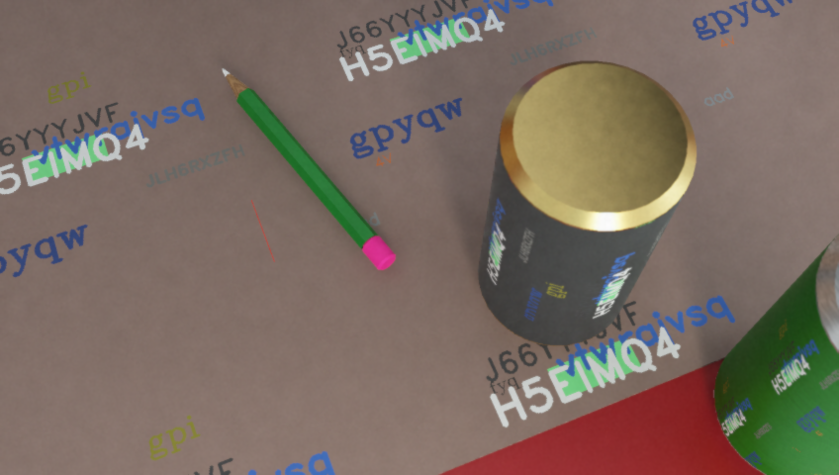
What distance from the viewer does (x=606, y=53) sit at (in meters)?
0.487

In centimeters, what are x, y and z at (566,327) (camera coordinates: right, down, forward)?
(6.0, 3.6, 39.5)

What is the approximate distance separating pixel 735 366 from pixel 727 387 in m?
0.012

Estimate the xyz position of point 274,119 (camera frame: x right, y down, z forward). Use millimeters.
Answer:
(-68, -55, 457)

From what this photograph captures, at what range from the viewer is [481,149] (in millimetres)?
462

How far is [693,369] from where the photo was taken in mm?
417

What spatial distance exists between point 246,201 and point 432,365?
116 millimetres

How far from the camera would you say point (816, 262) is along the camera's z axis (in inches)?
12.42

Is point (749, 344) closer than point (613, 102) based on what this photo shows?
No

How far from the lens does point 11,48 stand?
19.07 inches

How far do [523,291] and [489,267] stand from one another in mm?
23

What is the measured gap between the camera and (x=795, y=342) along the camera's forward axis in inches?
12.65

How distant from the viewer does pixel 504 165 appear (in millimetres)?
324

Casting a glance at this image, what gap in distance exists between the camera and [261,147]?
1.514 feet

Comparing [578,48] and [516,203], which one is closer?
[516,203]

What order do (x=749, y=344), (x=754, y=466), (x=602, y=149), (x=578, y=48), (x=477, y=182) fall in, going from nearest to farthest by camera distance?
(x=602, y=149)
(x=749, y=344)
(x=754, y=466)
(x=477, y=182)
(x=578, y=48)

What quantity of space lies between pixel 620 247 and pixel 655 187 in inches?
0.97
